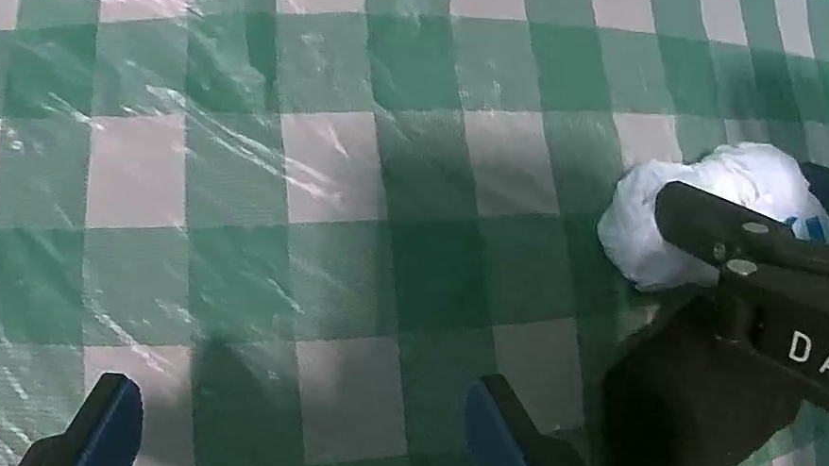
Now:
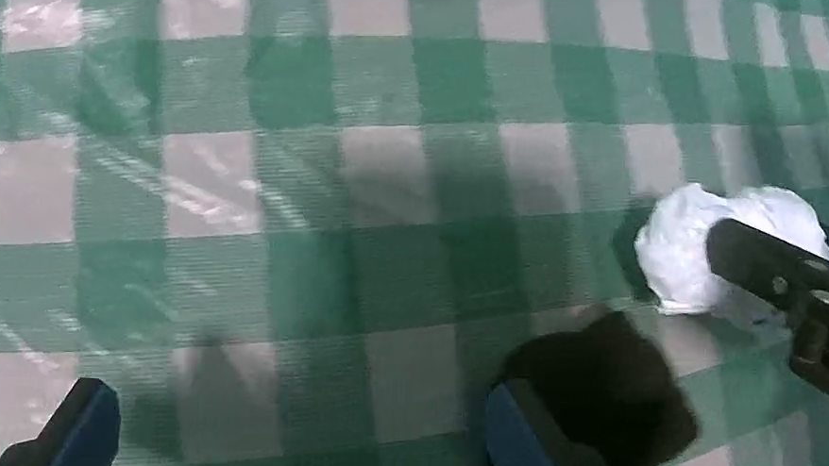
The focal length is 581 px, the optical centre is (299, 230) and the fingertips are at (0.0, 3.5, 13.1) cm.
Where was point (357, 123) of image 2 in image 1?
[480, 107]
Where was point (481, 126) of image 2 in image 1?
[597, 116]
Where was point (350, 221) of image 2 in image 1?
[475, 209]
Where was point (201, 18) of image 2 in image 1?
out of view
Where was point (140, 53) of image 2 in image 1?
[253, 27]
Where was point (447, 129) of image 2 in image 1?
[566, 117]
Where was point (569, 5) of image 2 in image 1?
out of view
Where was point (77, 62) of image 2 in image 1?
[184, 35]
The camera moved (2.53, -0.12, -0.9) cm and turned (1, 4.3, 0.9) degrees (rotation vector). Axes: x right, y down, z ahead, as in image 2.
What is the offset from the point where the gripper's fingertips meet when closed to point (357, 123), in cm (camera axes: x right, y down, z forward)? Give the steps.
In image 1: (480, 107)
Lens distortion: too large to triangulate
Depth by eye ~ 19.6 cm
Right of the camera = (x - centre x) * depth / focal length = (357 - 299) * 19.6 / 581 = 2.0 cm
Down from the camera = (y - centre y) * depth / focal length = (123 - 230) * 19.6 / 581 = -3.6 cm
From the fingertips = (right, down, depth) - fingertips = (2.0, -3.6, 19.6) - (0.0, 3.5, 13.1) = (2.0, -7.1, 6.5) cm
If I closed now, would that point be between the fingertips? no
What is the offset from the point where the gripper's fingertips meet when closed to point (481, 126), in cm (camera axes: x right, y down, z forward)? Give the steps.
In image 1: (597, 116)
Lens distortion: too large to triangulate
Depth by eye ~ 20.2 cm
Right of the camera ~ 6.6 cm
Down from the camera ~ -3.8 cm
From the fingertips = (right, down, depth) - fingertips = (6.6, -3.8, 20.2) - (0.0, 3.5, 13.1) = (6.6, -7.3, 7.1) cm
If I closed now, would that point be between the fingertips? no
